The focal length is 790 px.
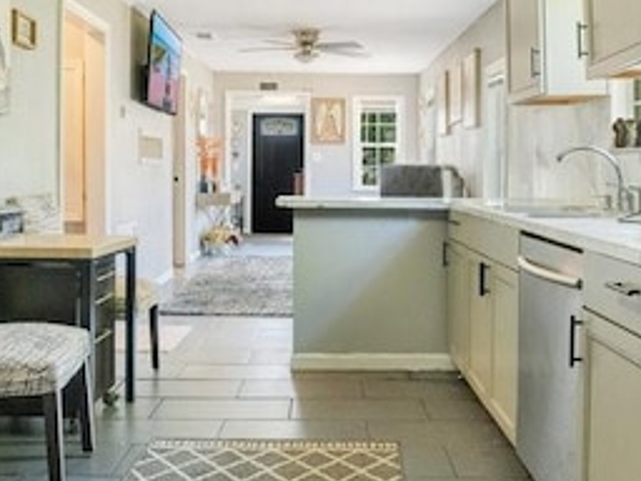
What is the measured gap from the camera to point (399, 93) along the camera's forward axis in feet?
33.3

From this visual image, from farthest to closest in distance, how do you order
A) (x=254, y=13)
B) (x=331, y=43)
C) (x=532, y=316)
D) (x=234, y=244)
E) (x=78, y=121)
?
1. (x=234, y=244)
2. (x=331, y=43)
3. (x=254, y=13)
4. (x=78, y=121)
5. (x=532, y=316)

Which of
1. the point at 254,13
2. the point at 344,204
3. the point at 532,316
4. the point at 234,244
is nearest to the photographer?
the point at 532,316

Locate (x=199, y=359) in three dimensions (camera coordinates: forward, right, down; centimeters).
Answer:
(424, -63, 61)

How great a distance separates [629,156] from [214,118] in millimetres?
7608

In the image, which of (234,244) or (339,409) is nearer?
(339,409)

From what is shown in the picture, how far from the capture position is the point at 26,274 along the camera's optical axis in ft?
9.90

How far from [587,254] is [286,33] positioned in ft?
18.1

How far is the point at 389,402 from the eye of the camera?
138 inches

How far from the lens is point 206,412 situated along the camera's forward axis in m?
3.38

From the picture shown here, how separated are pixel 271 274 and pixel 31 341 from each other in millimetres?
4936

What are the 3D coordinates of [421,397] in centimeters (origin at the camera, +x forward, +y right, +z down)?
(359, 46, 68)

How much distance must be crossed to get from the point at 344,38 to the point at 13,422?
501 cm

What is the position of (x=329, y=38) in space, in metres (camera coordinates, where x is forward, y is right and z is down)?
(7.27, 0.09, -1.89)

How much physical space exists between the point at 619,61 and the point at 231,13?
13.8 feet

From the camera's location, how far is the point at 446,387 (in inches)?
147

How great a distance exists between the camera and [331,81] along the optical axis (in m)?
10.1

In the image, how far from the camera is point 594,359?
192 centimetres

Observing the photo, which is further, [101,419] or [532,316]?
[101,419]

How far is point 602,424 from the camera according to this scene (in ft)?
6.19

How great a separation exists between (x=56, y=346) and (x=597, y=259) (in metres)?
1.63

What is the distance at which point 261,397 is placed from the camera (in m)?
3.58
